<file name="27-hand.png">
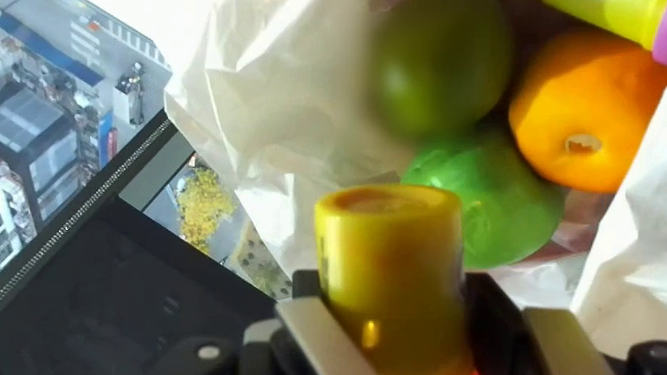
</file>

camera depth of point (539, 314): 141 millimeters
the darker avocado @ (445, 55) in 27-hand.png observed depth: 254 millimeters
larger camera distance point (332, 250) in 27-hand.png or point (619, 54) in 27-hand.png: point (619, 54) in 27-hand.png
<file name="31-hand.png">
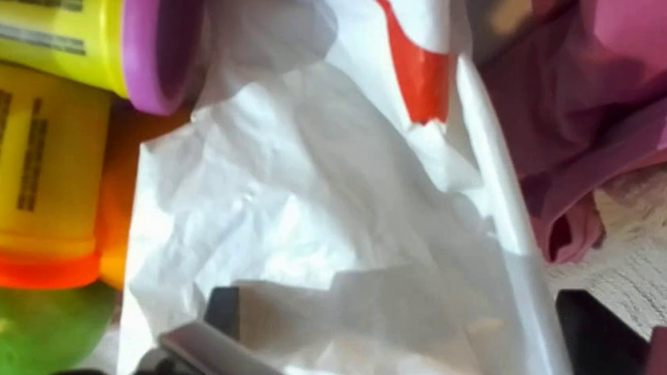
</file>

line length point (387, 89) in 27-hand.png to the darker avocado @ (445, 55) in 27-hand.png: 30 millimeters
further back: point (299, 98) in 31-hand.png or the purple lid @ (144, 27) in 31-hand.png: point (299, 98) in 31-hand.png
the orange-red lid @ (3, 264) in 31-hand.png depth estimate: 145 millimeters
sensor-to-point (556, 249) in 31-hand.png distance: 219 millimeters
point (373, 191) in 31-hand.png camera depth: 149 millimeters
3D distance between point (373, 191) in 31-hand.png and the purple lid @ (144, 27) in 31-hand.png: 66 millimeters
